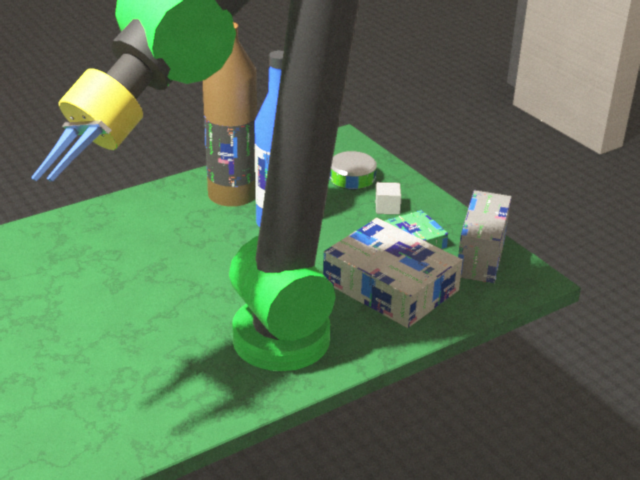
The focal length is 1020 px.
Please tell me the depth of the cube at x=388, y=198 as seen from the camera. Use feet.
=> approx. 5.7 ft
Please tell me the depth of the box at x=392, y=271 as seen from the camera. Use feet.
=> approx. 5.0 ft
Please tell me the depth of the can at x=353, y=170 as seen from the camera. Use feet.
=> approx. 5.9 ft
Please tell me the depth of the surface at x=258, y=189 as seen from the camera. Use feet.
=> approx. 5.5 ft
Please tell me the depth of the surface at x=346, y=467 as seen from the camera. Use feet.
=> approx. 7.4 ft
Please tell me the depth of the bottle at x=231, y=130 as seen from the camera. Use feet.
=> approx. 5.5 ft
Which is nearest the camera out of the surface at x=312, y=251 and the surface at x=409, y=241?
=> the surface at x=312, y=251
